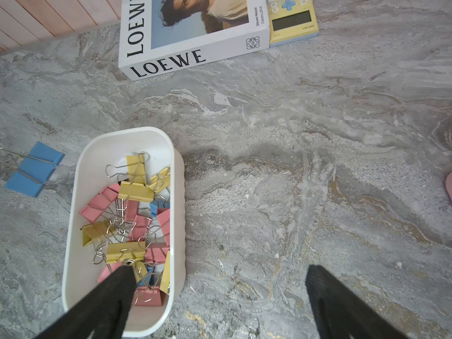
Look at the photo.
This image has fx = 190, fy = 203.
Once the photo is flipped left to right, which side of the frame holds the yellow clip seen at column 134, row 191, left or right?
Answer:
Right.
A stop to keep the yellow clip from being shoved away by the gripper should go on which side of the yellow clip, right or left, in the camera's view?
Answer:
Left.
